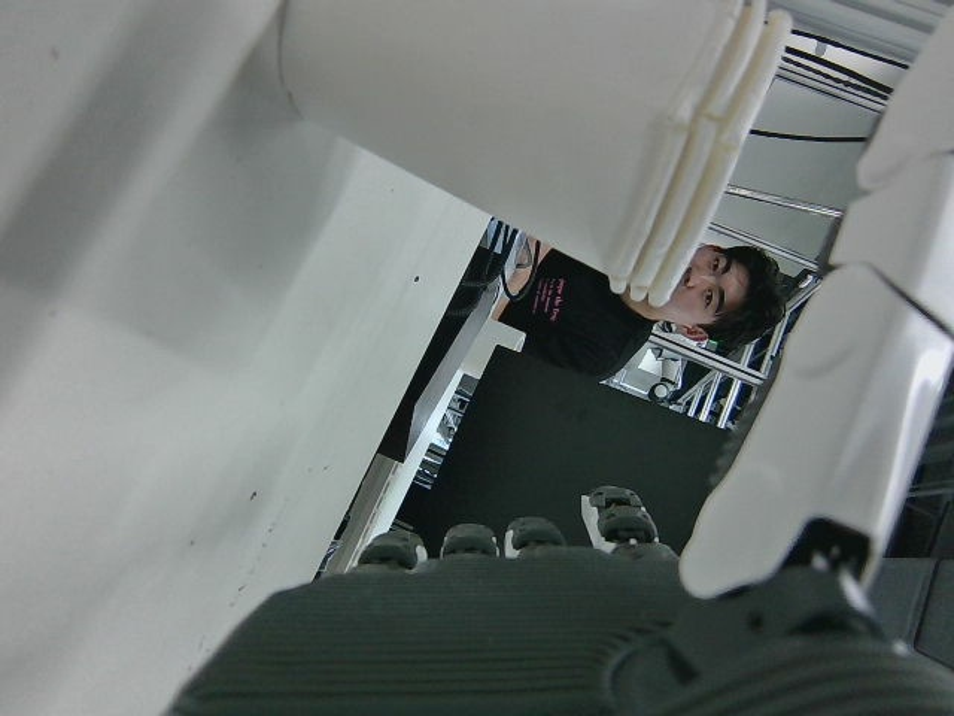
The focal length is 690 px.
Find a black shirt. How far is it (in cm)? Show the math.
Pixel: (577, 324)
Edges: (532, 289), (626, 361)
Span in the image = √((626 − 532)² + (361 − 289)²) = 118 px
Physical span ≈ 24.1 cm
Distance from the camera = focal length × physical span / span in the image = 690 × 24.1 / 118 = 140.9 cm
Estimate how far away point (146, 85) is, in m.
0.14
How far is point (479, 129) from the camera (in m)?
0.17
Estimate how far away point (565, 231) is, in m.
0.18
